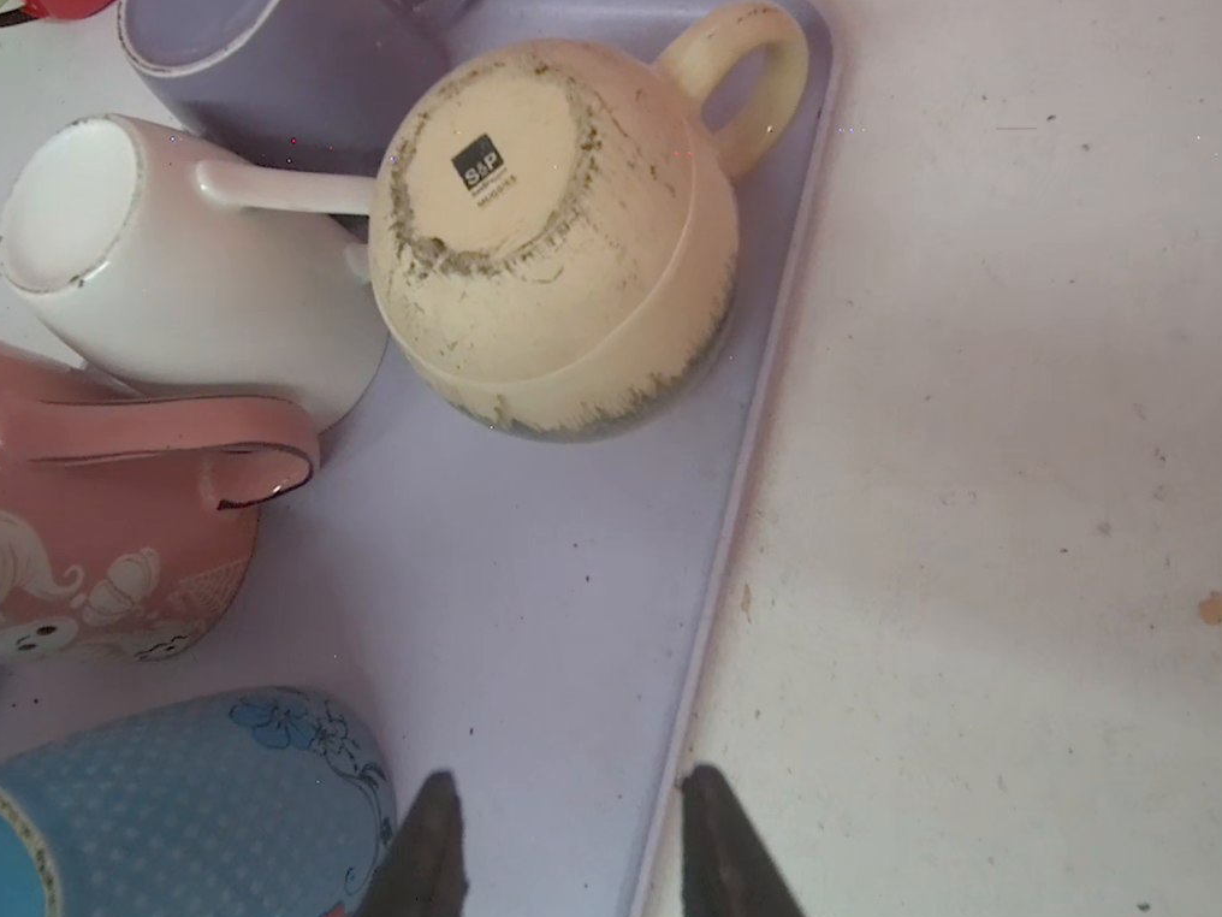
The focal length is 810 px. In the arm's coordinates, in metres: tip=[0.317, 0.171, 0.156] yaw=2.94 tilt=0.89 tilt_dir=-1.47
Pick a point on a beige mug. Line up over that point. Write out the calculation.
Beige mug: pixel (551, 212)
Spot straight below the gripper: (730, 740)
Offset right in the picture ≈ -0.017 m
Offset up in the picture ≈ 0.106 m
Picture right, in the arm's axes = (cos(yaw), sin(yaw)) = (cos(2.94), sin(2.94)) = (-0.980, 0.200)
Picture up, in the arm's axes = (-sin(yaw), cos(yaw)) = (-0.200, -0.980)
Move = offset right * picture right + offset up * picture up = -0.017 * (-0.980, 0.200) + 0.106 * (-0.200, -0.980) = (-0.005, -0.107) m
Goal = tip + move = (0.317, 0.171) + (-0.005, -0.107) = (0.312, 0.064) m
Distance to move = sqrt((-0.005)^2 + (-0.107)^2) = 0.107 m
Lined up before moving (within 0.02 m)? 0.107 >= 0.02, so no
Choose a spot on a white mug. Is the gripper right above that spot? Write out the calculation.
White mug: pixel (199, 287)
Spot straight below the gripper: (730, 740)
Offset right in the picture ≈ -0.125 m
Offset up in the picture ≈ 0.112 m
Picture right, in the arm's axes = (cos(yaw), sin(yaw)) = (cos(2.94), sin(2.94)) = (-0.980, 0.200)
Picture up, in the arm's axes = (-sin(yaw), cos(yaw)) = (-0.200, -0.980)
Move = offset right * picture right + offset up * picture up = -0.125 * (-0.980, 0.200) + 0.112 * (-0.200, -0.980) = (0.100, -0.135) m
Goal = tip + move = (0.317, 0.171) + (0.100, -0.135) = (0.417, 0.036) m
Distance to move = sqrt(0.100^2 + (-0.135)^2) = 0.168 m
Lined up (within 0.02 m)? 0.168 >= 0.02, so no
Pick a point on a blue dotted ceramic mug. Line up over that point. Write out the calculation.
Blue dotted ceramic mug: pixel (126, 888)
Spot straight below the gripper: (730, 740)
Offset right in the picture ≈ -0.115 m
Offset up in the picture ≈ -0.022 m
Picture right, in the arm's axes = (cos(yaw), sin(yaw)) = (cos(2.94), sin(2.94)) = (-0.980, 0.200)
Picture up, in the arm's axes = (-sin(yaw), cos(yaw)) = (-0.200, -0.980)
Move = offset right * picture right + offset up * picture up = -0.115 * (-0.980, 0.200) + (-0.022) * (-0.200, -0.980) = (0.117, -0.001) m
Goal = tip + move = (0.317, 0.171) + (0.117, -0.001) = (0.434, 0.170) m
Distance to move = sqrt(0.117^2 + (-0.001)^2) = 0.117 m
Lined up before moving (within 0.02 m)? 0.117 >= 0.02, so no
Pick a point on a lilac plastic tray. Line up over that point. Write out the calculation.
Lilac plastic tray: pixel (487, 578)
Spot straight below the gripper: (730, 740)
Offset right in the picture ≈ -0.072 m
Offset up in the picture ≈ 0.044 m
Picture right, in the arm's axes = (cos(yaw), sin(yaw)) = (cos(2.94), sin(2.94)) = (-0.980, 0.200)
Picture up, in the arm's axes = (-sin(yaw), cos(yaw)) = (-0.200, -0.980)
Move = offset right * picture right + offset up * picture up = -0.072 * (-0.980, 0.200) + 0.044 * (-0.200, -0.980) = (0.062, -0.058) m
Goal = tip + move = (0.317, 0.171) + (0.062, -0.058) = (0.379, 0.113) m
Distance to move = sqrt(0.062^2 + (-0.058)^2) = 0.085 m
Lined up before moving (within 0.02 m)? 0.085 >= 0.02, so no
